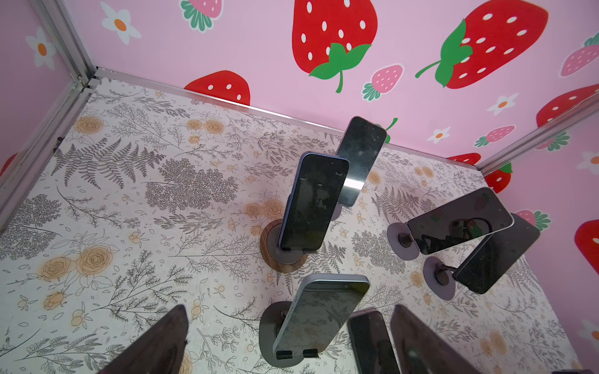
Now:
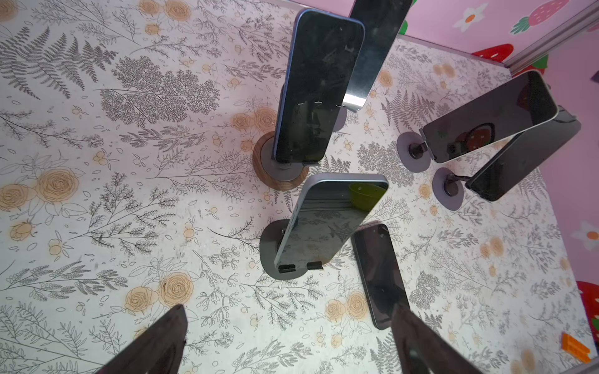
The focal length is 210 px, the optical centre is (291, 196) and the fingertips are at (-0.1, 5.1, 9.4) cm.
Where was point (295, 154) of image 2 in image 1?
[296, 245]
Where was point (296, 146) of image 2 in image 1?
[297, 238]
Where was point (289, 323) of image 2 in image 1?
out of view
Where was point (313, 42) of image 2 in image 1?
[313, 170]
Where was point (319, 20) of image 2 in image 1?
[317, 158]
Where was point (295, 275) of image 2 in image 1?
[291, 363]
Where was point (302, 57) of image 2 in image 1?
[304, 178]
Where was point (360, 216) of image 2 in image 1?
[357, 299]
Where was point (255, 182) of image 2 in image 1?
[260, 263]
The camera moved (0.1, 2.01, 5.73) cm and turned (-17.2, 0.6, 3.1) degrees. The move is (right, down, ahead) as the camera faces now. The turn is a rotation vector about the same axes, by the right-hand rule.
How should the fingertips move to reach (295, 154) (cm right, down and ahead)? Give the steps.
Match in image 1: (296, 245)
Lens distortion: small, but non-square pixels can throw off triangulation
Depth by eye ≈ 26.9 cm
Right of the camera ≈ 0.6 cm
Down from the camera ≈ -5.0 cm
Offset = (right, down, depth) - fingertips = (0.6, -5.0, 26.9) - (-0.1, 5.1, 9.4) = (0.7, -10.1, 17.5) cm
Would closing now pinch that exact spot? no
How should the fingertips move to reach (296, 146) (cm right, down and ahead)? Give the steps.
Match in image 1: (297, 238)
Lens distortion: small, but non-square pixels can throw off triangulation
Depth by eye ≈ 26.1 cm
Right of the camera ≈ 0.6 cm
Down from the camera ≈ -5.8 cm
Offset = (right, down, depth) - fingertips = (0.6, -5.8, 26.1) - (-0.1, 5.1, 9.4) = (0.7, -10.9, 16.7) cm
Would closing now pinch that exact spot? no
